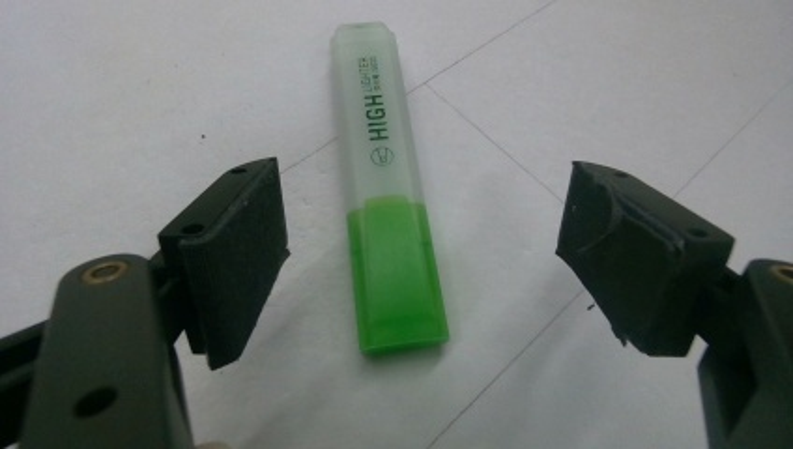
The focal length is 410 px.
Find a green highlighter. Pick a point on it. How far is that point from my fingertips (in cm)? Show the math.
Where the fingertips would meet: pixel (414, 207), depth ≈ 10.8 cm
Green highlighter: pixel (401, 313), depth ≈ 10.9 cm
Ahead = object depth − fingertip depth = 10.9 − 10.8 = 0.1 cm
Right of the fingertips ≈ -0.4 cm
Down from the fingertips ≈ 2.8 cm
Straight-line distance = √(ahead² + right² + down²) = √(0.1² + (-0.4)² + 2.8²) = 2.8 cm
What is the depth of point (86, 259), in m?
0.12
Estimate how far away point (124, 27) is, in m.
0.17
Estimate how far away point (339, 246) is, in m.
0.13
